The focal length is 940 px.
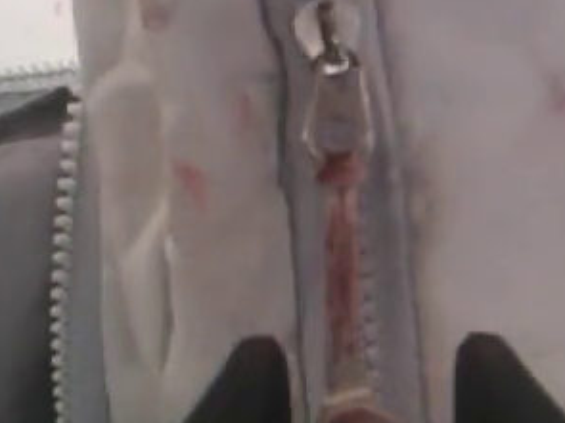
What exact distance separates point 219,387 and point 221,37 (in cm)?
5.8

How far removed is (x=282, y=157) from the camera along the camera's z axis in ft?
0.45

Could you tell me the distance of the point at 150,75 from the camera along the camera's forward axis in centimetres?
14.8

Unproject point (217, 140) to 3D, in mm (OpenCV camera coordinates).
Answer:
(-10, -10, 140)

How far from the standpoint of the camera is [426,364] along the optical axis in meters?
0.14

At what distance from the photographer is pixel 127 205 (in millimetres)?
159

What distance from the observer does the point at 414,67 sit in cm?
14.3

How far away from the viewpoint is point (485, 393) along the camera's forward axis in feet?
0.33

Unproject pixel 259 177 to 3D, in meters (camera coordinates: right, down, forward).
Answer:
(-0.003, -0.005, 0.139)

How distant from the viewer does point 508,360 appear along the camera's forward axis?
0.11 meters

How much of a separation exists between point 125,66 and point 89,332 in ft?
0.18

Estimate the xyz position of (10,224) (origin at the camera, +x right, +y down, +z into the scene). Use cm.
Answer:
(-7.1, 0.3, 25.4)

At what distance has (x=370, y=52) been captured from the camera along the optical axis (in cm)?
14.1

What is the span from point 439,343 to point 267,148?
3.9 centimetres

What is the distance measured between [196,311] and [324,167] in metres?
0.03

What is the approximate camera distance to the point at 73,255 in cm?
18.4
